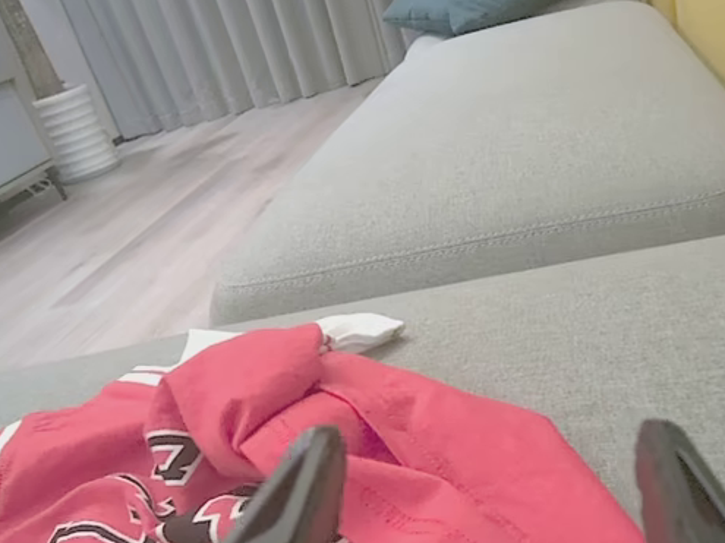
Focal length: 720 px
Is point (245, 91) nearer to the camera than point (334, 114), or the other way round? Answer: Point (334, 114)
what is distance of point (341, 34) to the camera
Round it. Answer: Roughly 3.8 m
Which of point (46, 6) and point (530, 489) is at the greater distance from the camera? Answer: Point (46, 6)
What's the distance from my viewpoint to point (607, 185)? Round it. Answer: Roughly 0.6 m
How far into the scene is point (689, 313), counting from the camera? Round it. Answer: Roughly 0.3 m
